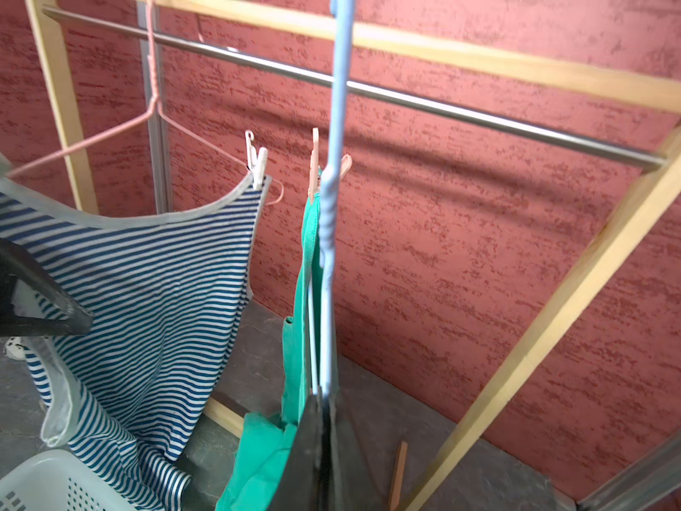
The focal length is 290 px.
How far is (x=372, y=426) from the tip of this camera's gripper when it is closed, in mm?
579

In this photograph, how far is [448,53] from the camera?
194mm

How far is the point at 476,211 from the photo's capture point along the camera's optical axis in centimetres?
48.3

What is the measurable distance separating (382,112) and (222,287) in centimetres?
37.6

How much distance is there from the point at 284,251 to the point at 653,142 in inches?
24.92

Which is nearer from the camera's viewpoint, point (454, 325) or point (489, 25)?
point (489, 25)

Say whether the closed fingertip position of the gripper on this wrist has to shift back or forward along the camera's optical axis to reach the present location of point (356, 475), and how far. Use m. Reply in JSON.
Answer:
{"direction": "back", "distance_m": 0.030}

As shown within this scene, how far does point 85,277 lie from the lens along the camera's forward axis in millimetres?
269

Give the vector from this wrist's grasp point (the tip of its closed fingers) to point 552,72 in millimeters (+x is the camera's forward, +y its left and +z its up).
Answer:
(85, -134, 153)

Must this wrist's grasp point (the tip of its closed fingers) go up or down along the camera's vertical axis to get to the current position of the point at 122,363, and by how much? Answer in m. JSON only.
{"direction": "down", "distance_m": 0.079}

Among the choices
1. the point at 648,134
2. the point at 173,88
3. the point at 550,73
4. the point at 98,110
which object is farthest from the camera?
the point at 173,88

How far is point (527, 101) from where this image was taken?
406 mm

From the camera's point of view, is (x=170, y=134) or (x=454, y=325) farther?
(x=170, y=134)

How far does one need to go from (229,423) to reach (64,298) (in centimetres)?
40.1

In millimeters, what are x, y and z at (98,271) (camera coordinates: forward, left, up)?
(277, 249, -16)

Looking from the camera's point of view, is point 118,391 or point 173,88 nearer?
point 118,391

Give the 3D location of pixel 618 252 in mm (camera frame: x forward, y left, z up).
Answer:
(203, -184, 2)

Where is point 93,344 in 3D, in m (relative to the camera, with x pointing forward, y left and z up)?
(0.305, 0.278, -0.093)

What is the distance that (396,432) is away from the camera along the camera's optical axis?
60.4cm

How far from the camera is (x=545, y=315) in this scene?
250 mm

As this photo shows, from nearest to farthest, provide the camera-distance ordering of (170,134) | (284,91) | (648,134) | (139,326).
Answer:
(139,326), (648,134), (284,91), (170,134)

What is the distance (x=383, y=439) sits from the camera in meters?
0.584

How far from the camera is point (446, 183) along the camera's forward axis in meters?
0.486

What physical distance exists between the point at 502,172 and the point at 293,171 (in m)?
0.388

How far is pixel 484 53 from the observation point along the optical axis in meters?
0.188

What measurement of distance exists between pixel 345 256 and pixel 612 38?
18.89 inches

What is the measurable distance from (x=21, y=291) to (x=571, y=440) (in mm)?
813
